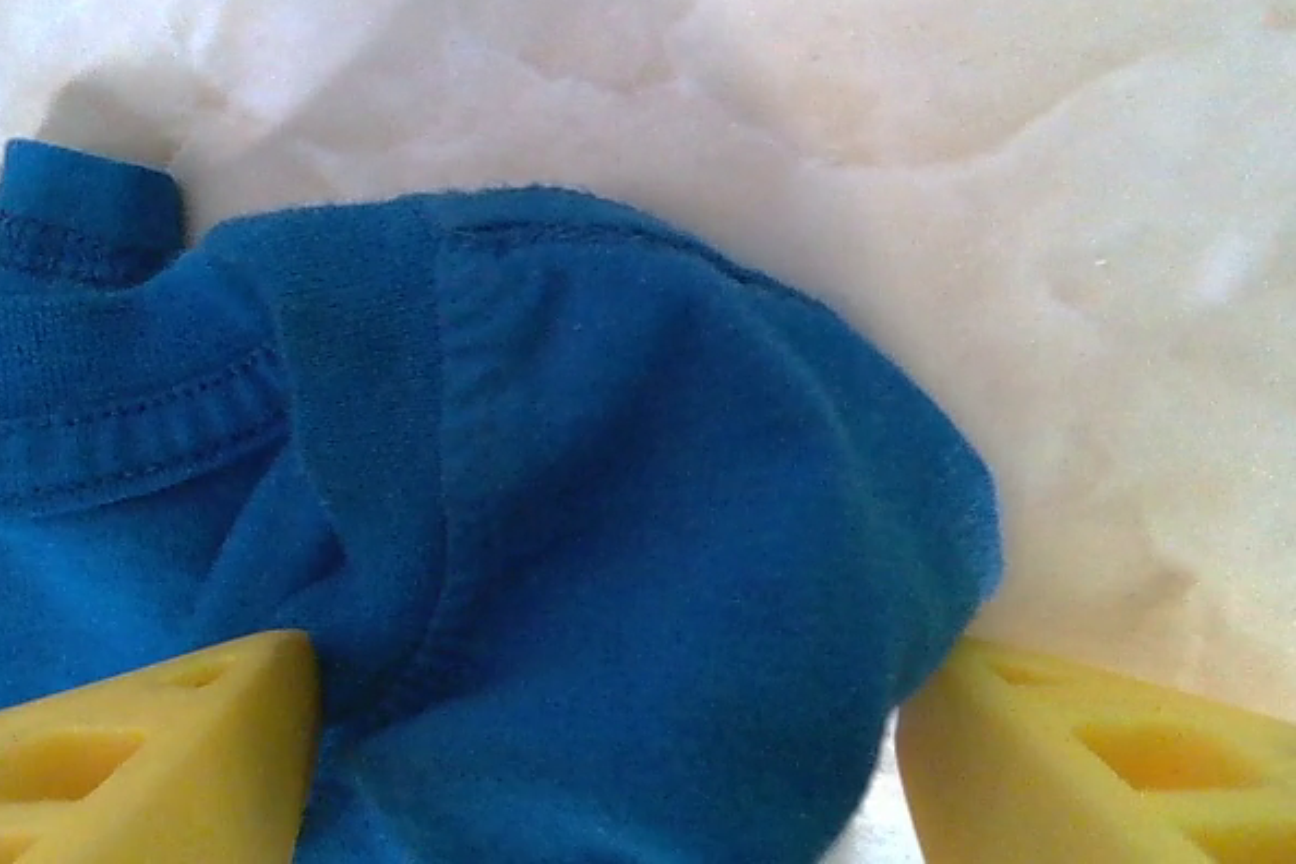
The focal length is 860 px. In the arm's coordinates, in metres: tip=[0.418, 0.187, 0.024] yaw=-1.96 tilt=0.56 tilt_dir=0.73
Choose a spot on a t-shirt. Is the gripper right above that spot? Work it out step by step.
T-shirt: at (620, 516)
Spot straight below the gripper: (604, 673)
Error right in the image ≈ 0.007 m
Error up in the image ≈ 0.023 m
Image right, in the arm's axes = (cos(yaw), sin(yaw)) = (cos(-1.96), sin(-1.96)) = (-0.379, -0.925)
Image up, in the arm's axes = (-sin(yaw), cos(yaw)) = (0.925, -0.379)
Move = error right · image right + error up · image up = 0.007 · (-0.379, -0.925) + 0.023 · (0.925, -0.379) = (0.019, -0.015) m
Goal = tip + move = (0.418, 0.187) + (0.019, -0.015) = (0.437, 0.172) m
Length of the move = √(0.019² + (-0.015)²) = 0.024 m
Lined up (within 0.02 m)? 0.024 ≥ 0.02, so no
